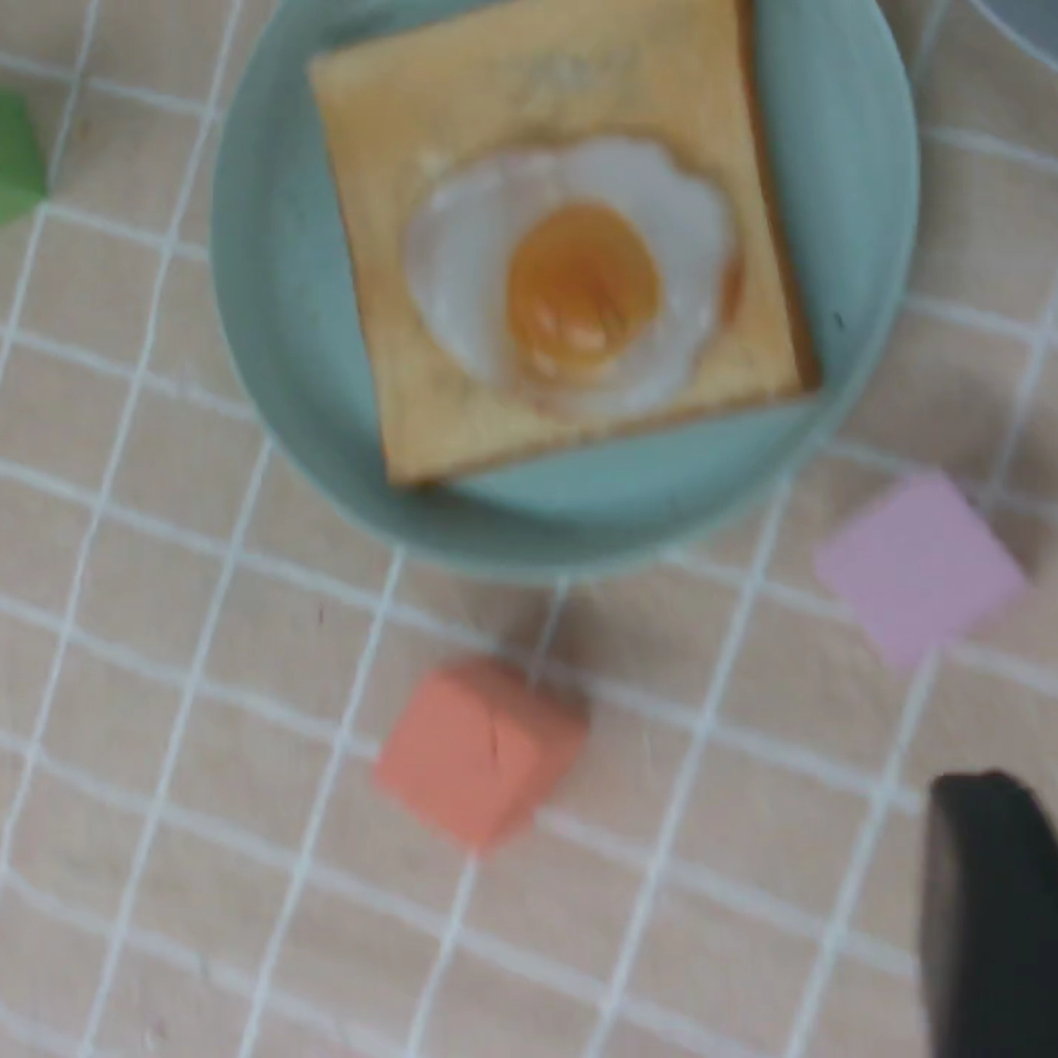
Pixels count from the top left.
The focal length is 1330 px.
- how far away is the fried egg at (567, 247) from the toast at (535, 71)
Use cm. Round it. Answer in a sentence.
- The Euclidean distance from the toast at (535, 71) to the fried egg at (567, 247) measures 5 cm.
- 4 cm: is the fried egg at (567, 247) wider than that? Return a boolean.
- True
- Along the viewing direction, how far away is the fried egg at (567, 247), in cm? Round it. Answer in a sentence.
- The camera is separated from the fried egg at (567, 247) by 32 cm.
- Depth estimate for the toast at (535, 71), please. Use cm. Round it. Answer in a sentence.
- The depth of the toast at (535, 71) is 33 cm.
